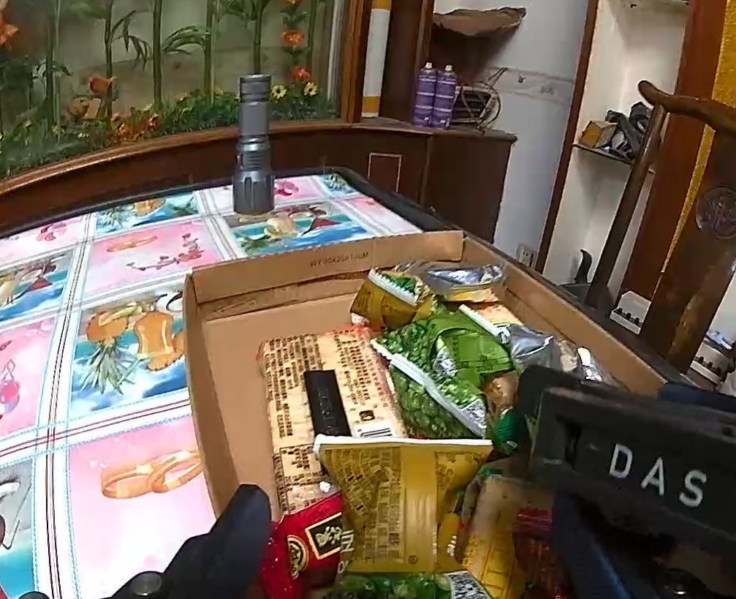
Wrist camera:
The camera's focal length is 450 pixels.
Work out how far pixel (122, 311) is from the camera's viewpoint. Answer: It's roughly 29.8 centimeters from the lens.
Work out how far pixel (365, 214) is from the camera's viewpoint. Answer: It's roughly 49.0 centimeters from the lens.
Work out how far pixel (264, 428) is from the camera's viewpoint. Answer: It's roughly 20.4 centimeters from the lens.
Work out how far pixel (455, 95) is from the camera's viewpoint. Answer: It's roughly 137.4 centimeters from the lens.
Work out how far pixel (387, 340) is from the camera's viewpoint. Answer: It's roughly 22.0 centimeters from the lens.
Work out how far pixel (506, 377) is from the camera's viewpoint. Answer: It's roughly 20.5 centimeters from the lens.
